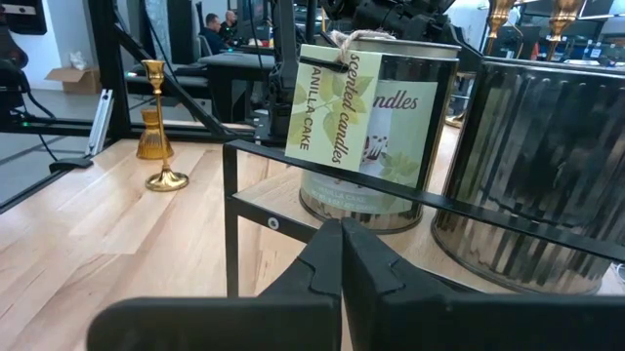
(1) Is pixel (351, 287) nearer to the point the photo was taken from than pixel (507, 83)?
Solution: yes
(2) Is pixel (263, 325) nearer to the point the photo was taken from than pixel (47, 141)?
Solution: yes
(3) Is pixel (144, 144) nearer to the point the photo was taken from than pixel (215, 140)?
Solution: yes
(4) What depth does the camera see pixel (296, 50) at?
Solution: 683 millimetres
(5) Pixel (215, 140) from pixel (296, 50), distance?
Solution: 276 millimetres
